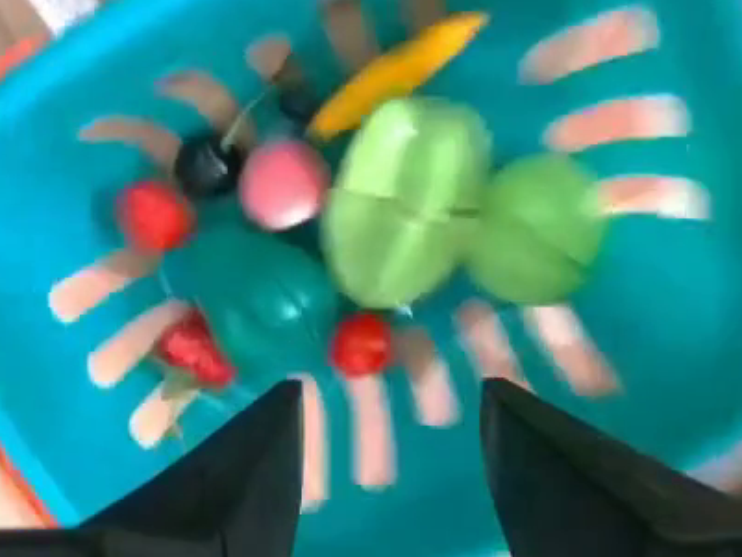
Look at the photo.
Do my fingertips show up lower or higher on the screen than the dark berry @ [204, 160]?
Lower
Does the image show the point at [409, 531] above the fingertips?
No
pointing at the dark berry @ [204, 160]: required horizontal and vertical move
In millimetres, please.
Left 59 mm, up 28 mm
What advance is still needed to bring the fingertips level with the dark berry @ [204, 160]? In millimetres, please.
120 mm
